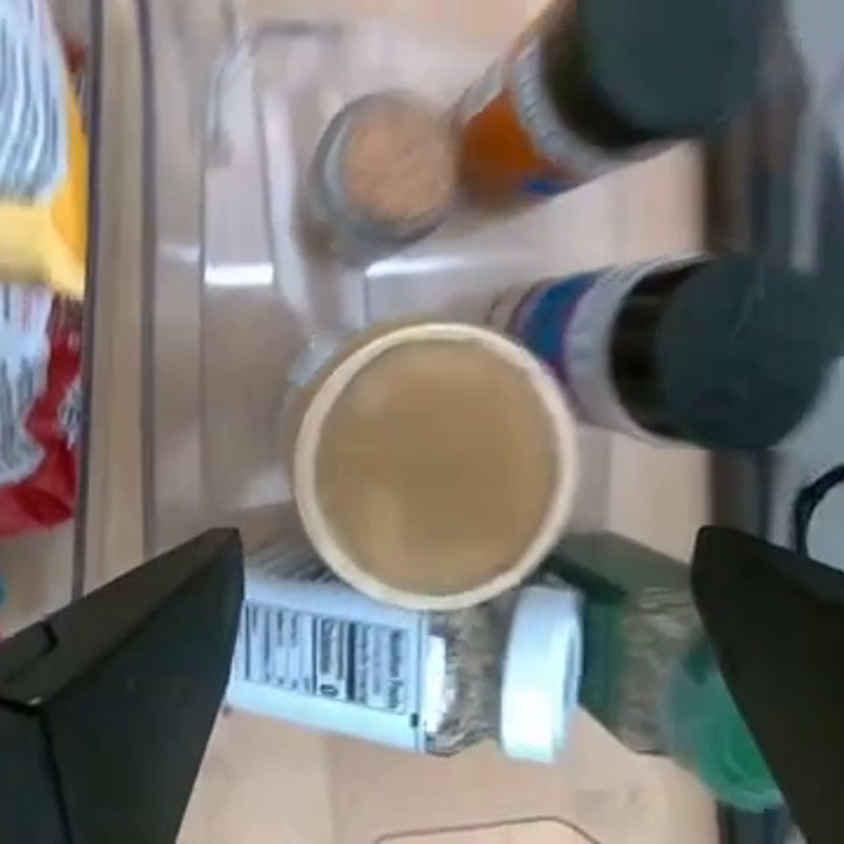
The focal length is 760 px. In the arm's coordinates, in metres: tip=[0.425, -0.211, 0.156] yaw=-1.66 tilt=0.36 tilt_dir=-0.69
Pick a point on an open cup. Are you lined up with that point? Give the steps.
Open cup: at (432, 465)
Where the gripper would land: (400, 507)
Error right in the picture: about 0.007 m
Error up in the picture: about 0.009 m
Picture right, in the arm's axes = (cos(yaw), sin(yaw)) = (cos(-1.66), sin(-1.66)) = (-0.089, -0.996)
Picture up, in the arm's axes = (-sin(yaw), cos(yaw)) = (0.996, -0.089)
Move = error right * picture right + error up * picture up = 0.007 * (-0.089, -0.996) + 0.009 * (0.996, -0.089) = (0.008, -0.008) m
New position = tip + move = (0.425, -0.211) + (0.008, -0.008) = (0.433, -0.219) m
Length of the move = sqrt(0.008^2 + (-0.008)^2) = 0.011 m
Lined up (within 0.02 m)? 0.011 < 0.02, so yes
